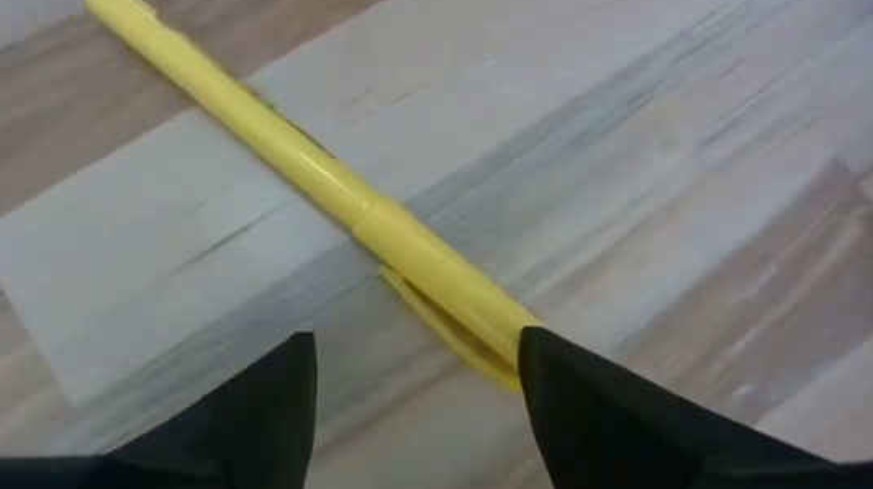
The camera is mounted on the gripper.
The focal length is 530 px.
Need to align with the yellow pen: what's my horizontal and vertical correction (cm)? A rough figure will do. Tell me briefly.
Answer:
Shift 1 cm to the right and 1 cm up.
